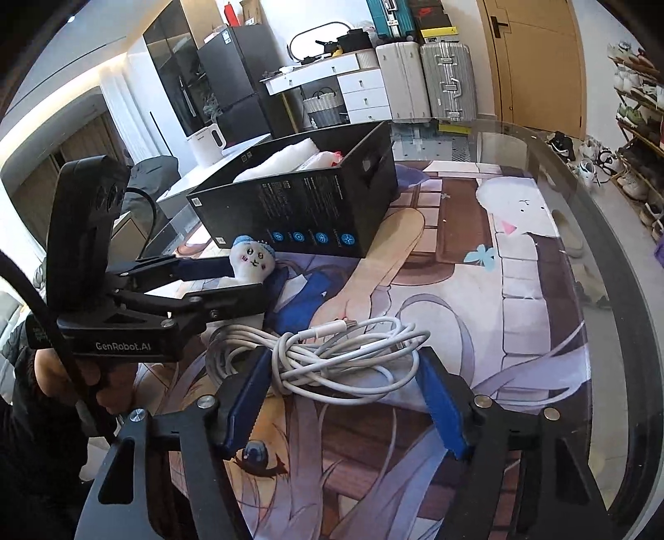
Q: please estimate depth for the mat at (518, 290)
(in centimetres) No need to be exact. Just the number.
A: 14
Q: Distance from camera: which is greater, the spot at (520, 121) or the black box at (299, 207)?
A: spot at (520, 121)
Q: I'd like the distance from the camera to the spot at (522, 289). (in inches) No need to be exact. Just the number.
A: 5
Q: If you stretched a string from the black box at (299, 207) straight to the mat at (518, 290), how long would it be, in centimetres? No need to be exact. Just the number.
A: 16
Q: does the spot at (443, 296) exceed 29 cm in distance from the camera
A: No
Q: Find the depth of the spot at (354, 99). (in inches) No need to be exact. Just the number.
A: 62
